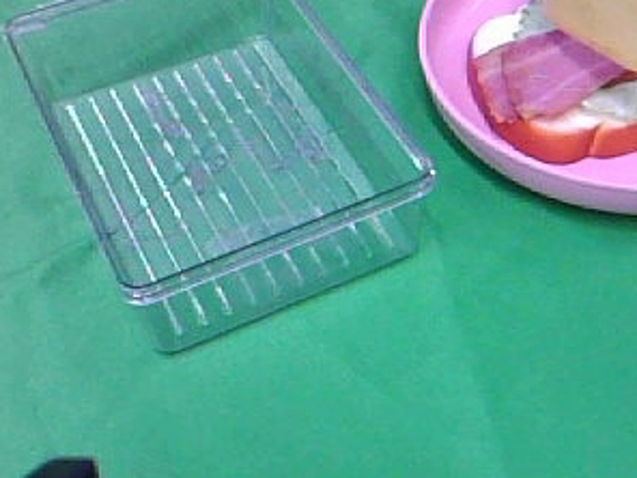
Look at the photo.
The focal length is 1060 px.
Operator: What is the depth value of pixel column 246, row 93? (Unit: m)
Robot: 0.542 metres.
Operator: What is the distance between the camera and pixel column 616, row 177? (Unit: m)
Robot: 0.479 metres.
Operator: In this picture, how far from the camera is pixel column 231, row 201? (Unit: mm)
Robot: 493 millimetres.
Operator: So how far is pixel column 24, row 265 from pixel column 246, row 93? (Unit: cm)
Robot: 14.1 centimetres.
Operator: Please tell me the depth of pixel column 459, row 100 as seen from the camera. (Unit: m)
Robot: 0.511 metres.
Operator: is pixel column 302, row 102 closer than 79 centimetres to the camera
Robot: Yes.
